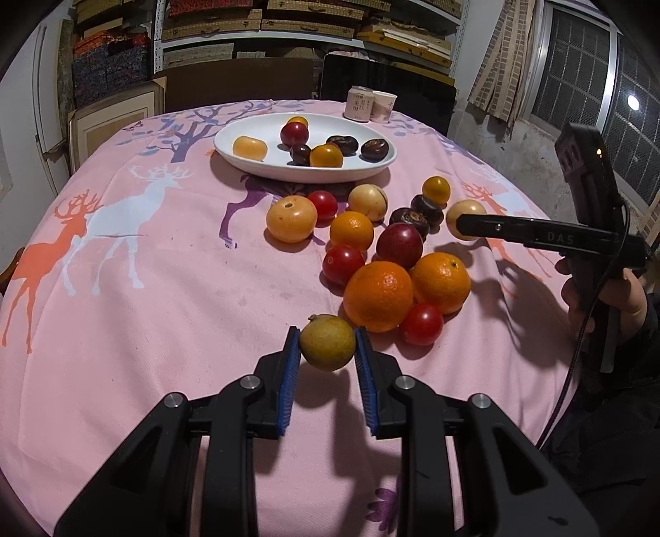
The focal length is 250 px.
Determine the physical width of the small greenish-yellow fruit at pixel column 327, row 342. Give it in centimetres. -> roughly 2.5 cm
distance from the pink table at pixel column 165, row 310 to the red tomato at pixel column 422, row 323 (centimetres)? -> roughly 16.5 cm
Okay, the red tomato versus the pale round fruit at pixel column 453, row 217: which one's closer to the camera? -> the red tomato
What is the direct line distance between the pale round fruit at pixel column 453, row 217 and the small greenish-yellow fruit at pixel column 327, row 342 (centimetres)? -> roughly 16.7 cm
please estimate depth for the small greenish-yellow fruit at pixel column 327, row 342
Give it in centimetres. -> roughly 10.5 cm
